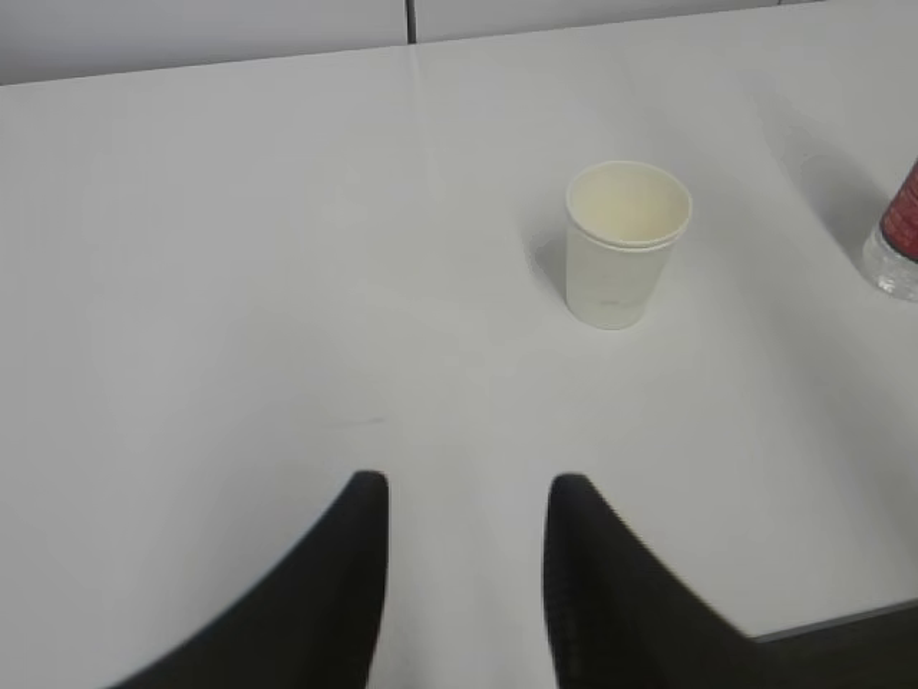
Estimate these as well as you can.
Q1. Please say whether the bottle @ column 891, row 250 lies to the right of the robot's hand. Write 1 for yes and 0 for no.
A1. 1

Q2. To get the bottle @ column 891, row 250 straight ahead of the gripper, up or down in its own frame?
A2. Down.

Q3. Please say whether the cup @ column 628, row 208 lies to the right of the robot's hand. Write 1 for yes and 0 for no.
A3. 1

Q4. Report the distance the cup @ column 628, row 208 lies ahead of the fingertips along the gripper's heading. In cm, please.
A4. 33.3 cm.

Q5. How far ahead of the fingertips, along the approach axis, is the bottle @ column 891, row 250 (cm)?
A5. 34.0 cm.

